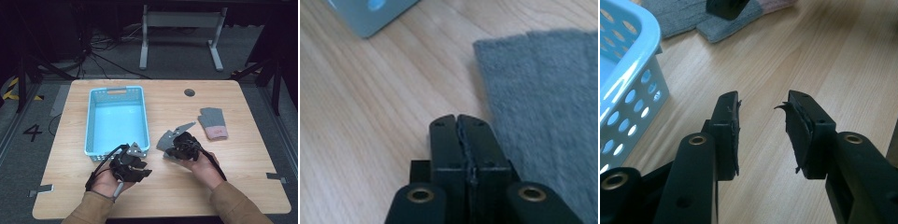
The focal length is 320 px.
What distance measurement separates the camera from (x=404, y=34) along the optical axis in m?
0.155

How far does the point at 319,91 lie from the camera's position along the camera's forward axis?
0.480 feet

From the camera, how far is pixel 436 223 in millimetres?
61

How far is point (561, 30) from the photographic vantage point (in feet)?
0.508

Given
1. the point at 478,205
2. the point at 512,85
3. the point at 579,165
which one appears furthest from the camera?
the point at 512,85

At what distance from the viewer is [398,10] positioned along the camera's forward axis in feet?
0.498

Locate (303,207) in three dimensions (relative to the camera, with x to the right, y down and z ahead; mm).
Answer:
(-61, 40, 130)

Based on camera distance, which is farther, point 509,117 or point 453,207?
point 509,117

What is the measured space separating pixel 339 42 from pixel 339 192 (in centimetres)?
7.2

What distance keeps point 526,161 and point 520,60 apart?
5.1 cm

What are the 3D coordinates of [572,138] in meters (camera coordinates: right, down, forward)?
(0.048, 0.011, 0.130)

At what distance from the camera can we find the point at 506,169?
0.076 metres

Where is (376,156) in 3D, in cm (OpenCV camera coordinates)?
(-3.1, 1.9, 13.6)

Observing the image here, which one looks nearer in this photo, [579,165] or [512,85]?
[579,165]

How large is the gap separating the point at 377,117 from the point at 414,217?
0.085 metres

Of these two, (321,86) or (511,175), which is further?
(321,86)

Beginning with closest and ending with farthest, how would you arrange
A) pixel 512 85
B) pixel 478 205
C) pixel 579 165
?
pixel 478 205, pixel 579 165, pixel 512 85

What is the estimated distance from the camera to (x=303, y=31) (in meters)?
0.156

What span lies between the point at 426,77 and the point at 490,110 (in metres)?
0.032

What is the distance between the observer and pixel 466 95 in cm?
14.5

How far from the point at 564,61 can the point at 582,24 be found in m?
0.024

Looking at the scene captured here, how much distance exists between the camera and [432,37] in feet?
0.507

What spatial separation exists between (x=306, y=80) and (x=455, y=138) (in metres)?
0.092
